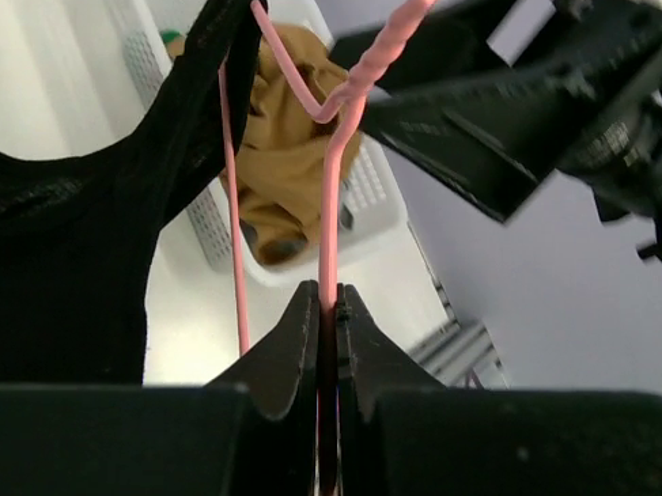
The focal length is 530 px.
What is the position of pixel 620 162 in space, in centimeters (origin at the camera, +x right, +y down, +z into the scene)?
(14.3, -4.2, 25.6)

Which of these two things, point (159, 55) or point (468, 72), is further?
point (159, 55)

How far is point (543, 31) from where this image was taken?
10.75 inches

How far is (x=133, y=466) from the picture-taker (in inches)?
1.26

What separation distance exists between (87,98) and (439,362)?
567 millimetres

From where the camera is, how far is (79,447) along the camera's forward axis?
1.29 inches

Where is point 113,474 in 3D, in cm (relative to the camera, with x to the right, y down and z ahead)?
(-1.3, 1.3, 3.2)

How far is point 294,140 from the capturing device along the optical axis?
1.622 feet

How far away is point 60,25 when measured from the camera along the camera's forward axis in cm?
52.9

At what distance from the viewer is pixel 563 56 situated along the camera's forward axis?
0.205 metres

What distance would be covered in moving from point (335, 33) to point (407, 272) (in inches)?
17.49

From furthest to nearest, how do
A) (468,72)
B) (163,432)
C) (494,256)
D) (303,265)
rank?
1. (494,256)
2. (303,265)
3. (468,72)
4. (163,432)

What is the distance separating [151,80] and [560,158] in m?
0.434

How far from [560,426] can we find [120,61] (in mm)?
620

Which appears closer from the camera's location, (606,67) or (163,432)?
(163,432)

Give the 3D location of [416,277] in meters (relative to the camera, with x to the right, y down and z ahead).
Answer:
(0.130, 0.045, 0.807)

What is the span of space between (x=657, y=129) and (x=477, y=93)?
112 mm

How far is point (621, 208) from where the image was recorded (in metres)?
0.295

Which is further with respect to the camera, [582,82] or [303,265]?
[303,265]

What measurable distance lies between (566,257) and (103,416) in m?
0.819

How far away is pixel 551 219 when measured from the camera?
76.9 cm

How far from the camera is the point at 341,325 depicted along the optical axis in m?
0.110

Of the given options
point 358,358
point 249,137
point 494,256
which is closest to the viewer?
point 358,358
